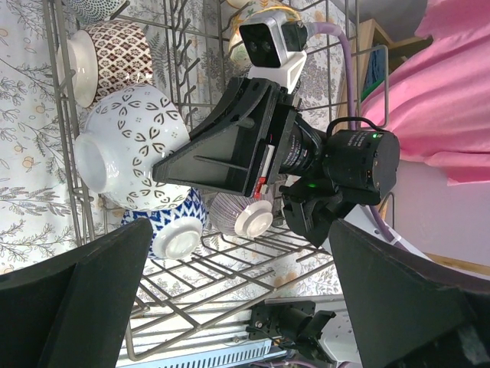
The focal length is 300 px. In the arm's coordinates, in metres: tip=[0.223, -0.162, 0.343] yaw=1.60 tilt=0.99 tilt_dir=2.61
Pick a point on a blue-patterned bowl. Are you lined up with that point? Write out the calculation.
Blue-patterned bowl: pixel (178, 226)
Going straight down, the gripper lands at: (148, 201)
Error right in the picture ≈ 0.061 m
Error up in the picture ≈ -0.041 m
Picture right, in the arm's axes = (cos(yaw), sin(yaw)) = (cos(1.60), sin(1.60)) = (-0.029, 1.000)
Picture up, in the arm's axes = (-sin(yaw), cos(yaw)) = (-1.000, -0.029)
Move = error right * picture right + error up * picture up = 0.061 * (-0.029, 1.000) + (-0.041) * (-1.000, -0.029) = (0.039, 0.062) m
Target = tip + move = (0.223, -0.162) + (0.039, 0.062) = (0.262, -0.100) m
Length of the move = sqrt(0.039^2 + 0.062^2) = 0.073 m
Lined up (within 0.02 m)? 0.073 >= 0.02, so no
